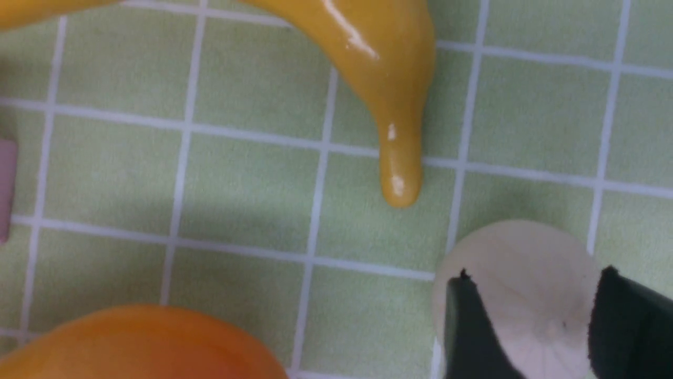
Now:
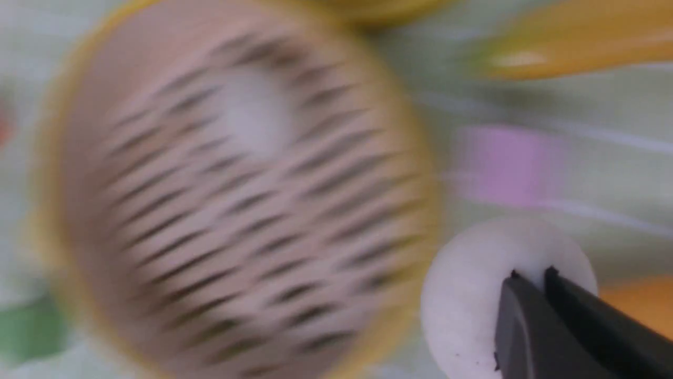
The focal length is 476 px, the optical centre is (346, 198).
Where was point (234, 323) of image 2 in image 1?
out of view
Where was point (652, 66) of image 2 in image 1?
[76, 17]
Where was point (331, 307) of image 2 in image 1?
out of view
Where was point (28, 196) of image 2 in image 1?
out of view
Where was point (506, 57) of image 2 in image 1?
out of view
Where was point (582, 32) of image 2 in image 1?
out of view
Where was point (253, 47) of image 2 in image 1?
out of view
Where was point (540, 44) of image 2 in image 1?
out of view
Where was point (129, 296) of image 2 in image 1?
out of view
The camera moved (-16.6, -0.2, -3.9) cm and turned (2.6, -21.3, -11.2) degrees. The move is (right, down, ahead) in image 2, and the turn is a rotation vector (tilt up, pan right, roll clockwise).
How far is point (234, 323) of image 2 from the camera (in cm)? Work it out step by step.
Match in image 1: out of view, so can't triangulate
Depth ≈ 27.0 cm
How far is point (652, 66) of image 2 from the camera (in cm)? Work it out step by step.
Match in image 1: (76, 17)
Lens distortion: small
Corrected for the turn = (76, 17) rotated by (-2.6, 21.3, 11.2) degrees = (310, 33)
Disparity in x = 310 - 652 = -342 px
Pixels from centre = 310 - 346 = -36 px
Depth = (focal length · move right - pixels from centre · move ahead) / disparity = (476 · (-16.6) - (-36) · (-3.9)) / (-342) = (-7901.6 - 140.4) / (-342) = -8042 / (-342) = 23.5 cm
